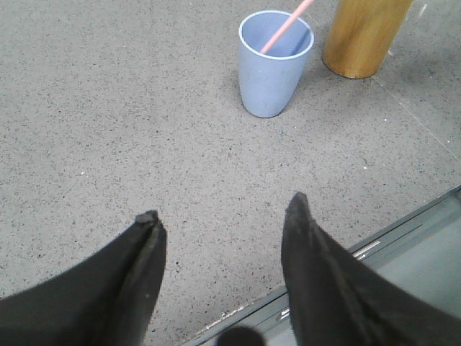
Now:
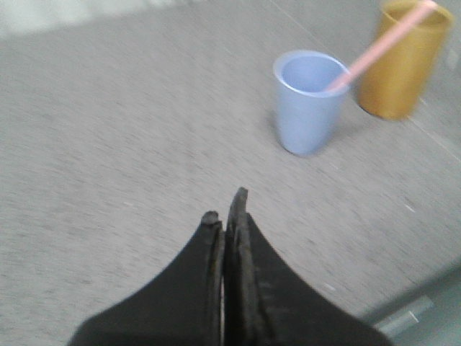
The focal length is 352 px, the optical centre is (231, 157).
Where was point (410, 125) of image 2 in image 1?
[373, 83]
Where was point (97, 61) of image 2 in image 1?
[44, 16]
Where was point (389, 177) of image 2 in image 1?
[348, 138]
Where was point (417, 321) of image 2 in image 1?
hidden
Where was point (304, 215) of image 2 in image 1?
[263, 178]
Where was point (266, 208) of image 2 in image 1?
[225, 173]
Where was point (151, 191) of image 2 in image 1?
[106, 158]
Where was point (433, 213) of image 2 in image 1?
[389, 173]
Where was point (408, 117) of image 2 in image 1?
[372, 75]
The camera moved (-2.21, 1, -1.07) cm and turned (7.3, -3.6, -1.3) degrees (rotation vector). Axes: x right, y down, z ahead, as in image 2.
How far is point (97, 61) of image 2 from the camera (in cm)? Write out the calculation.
Same point in image 1: (44, 16)
Lens distortion: small
Corrected for the turn = (44, 16) rotated by (-7.3, 3.6, 1.3) degrees = (81, 65)
Parallax in x = 81 - 97 = -16 px
Pixels from centre = 81 - 231 = -150 px
Depth = (focal length * move right - pixels from centre * move ahead) / parallax = (352 * (-2.21) - (-150) * (-1.07)) / (-16) = (-777.92 - 160.5) / (-16) = -938.42 / (-16) = 58.7 cm
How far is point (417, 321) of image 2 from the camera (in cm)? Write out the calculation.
Same point in image 1: hidden, so can't triangulate
Depth: about 31.6 cm
